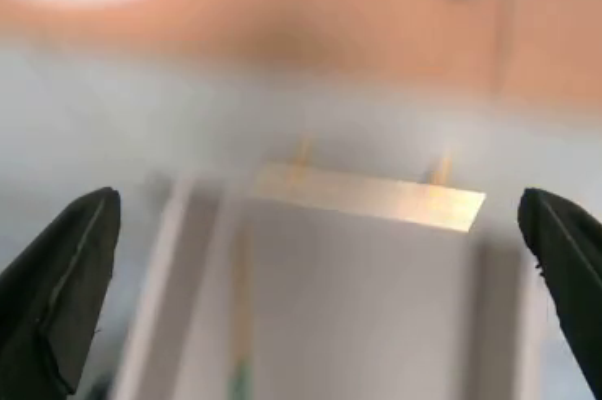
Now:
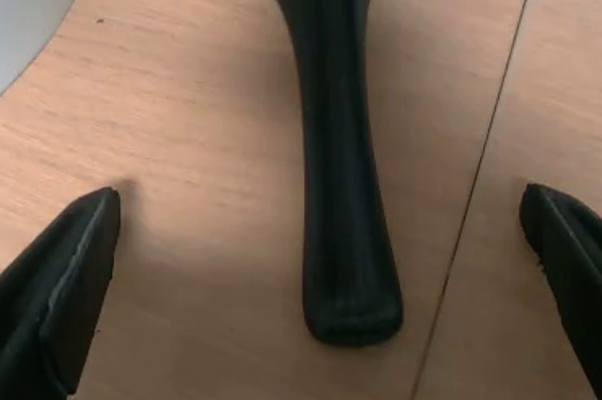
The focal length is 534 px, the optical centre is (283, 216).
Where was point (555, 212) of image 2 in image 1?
on the gripper
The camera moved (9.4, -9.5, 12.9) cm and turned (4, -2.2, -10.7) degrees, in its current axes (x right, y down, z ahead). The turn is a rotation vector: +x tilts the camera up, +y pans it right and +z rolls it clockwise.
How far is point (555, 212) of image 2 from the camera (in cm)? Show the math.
Same point in image 1: it moves with the camera, so can't triangulate
Depth ≈ 11.4 cm
